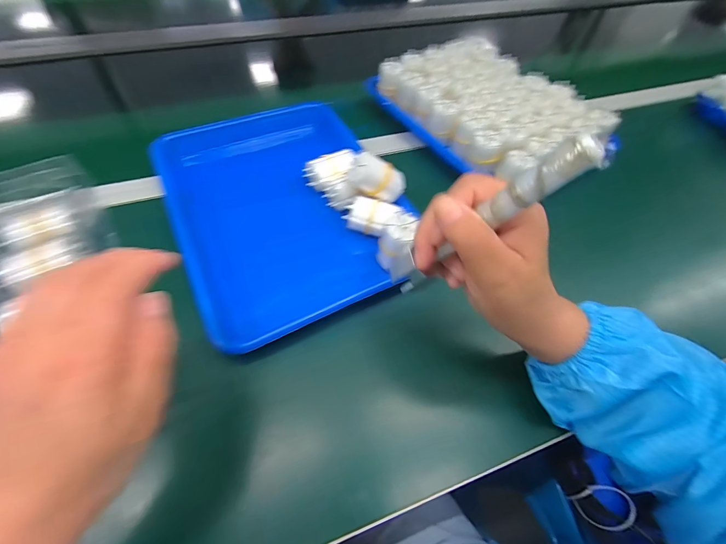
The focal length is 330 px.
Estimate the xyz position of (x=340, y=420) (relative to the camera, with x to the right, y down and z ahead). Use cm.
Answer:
(-2.5, 16.9, 38.0)

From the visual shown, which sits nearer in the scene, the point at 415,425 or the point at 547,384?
the point at 547,384

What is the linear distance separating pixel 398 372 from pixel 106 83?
137.3 centimetres

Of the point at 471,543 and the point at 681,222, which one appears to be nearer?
the point at 471,543

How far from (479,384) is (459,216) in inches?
8.95

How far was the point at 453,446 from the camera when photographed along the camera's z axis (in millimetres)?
353

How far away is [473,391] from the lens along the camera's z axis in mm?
350

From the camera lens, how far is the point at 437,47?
0.556 metres

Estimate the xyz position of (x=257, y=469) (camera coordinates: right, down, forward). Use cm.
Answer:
(-10.9, 20.3, 34.3)

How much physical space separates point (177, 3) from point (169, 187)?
3.613 ft

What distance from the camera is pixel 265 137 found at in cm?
48.7

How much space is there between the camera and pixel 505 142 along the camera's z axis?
0.420 m

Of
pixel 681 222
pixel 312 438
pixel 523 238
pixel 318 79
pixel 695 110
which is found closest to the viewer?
pixel 523 238

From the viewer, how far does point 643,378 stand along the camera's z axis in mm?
216

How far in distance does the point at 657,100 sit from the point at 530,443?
73.5 cm

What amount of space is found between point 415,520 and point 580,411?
0.249 metres

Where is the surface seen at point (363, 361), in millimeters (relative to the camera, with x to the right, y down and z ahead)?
(0, 105, 389)

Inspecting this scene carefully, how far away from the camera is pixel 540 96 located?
480 mm

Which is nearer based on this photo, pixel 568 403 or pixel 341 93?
pixel 568 403

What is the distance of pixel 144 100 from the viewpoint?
1.232 meters

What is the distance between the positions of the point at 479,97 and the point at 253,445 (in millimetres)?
532

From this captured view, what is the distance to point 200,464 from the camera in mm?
318

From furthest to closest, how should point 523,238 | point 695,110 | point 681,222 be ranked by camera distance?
point 681,222
point 695,110
point 523,238
